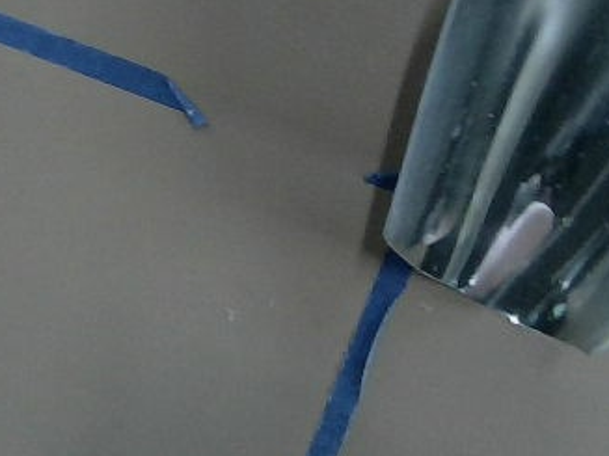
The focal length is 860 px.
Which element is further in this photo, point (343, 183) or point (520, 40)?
point (343, 183)

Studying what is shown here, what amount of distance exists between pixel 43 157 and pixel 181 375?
90 mm

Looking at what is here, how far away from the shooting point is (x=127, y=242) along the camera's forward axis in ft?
0.97

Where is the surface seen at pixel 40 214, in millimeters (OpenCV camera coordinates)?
(-92, -5, 298)

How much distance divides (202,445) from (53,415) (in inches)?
2.25

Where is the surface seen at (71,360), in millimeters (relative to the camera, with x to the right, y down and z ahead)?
(-84, 48, 312)

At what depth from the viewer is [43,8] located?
0.907ft

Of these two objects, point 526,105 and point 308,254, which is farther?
point 308,254

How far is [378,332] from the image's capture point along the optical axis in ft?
0.94

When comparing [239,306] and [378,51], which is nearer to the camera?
[378,51]

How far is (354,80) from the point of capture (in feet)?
0.86

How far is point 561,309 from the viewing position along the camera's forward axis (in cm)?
25.7

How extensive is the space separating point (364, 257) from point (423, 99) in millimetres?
60

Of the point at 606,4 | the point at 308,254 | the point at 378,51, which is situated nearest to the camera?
the point at 606,4

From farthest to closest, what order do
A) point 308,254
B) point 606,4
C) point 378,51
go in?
point 308,254
point 378,51
point 606,4

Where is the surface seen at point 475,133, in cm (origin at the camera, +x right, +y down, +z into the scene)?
(4.9, -2.7, 24.5)

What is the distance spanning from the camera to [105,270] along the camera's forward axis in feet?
0.98

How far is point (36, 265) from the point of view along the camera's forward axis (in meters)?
0.30

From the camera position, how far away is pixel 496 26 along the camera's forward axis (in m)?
0.23

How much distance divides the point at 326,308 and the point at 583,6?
124 mm

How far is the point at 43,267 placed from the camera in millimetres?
303

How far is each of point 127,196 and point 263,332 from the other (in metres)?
0.07

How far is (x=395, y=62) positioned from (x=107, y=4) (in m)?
0.10
